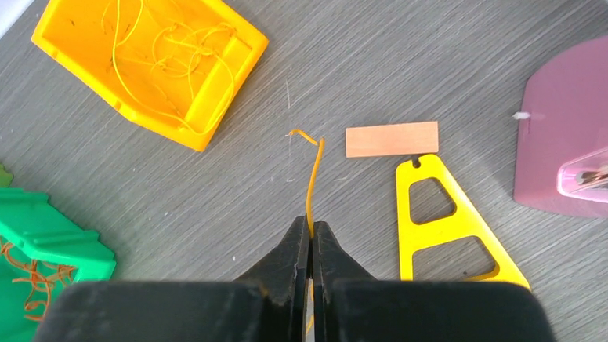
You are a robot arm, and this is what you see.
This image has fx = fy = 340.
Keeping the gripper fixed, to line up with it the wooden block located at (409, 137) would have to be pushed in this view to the left.
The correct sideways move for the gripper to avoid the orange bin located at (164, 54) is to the right.
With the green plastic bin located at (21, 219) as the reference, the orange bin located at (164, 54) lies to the right in the picture.
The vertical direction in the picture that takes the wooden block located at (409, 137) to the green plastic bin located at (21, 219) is down.
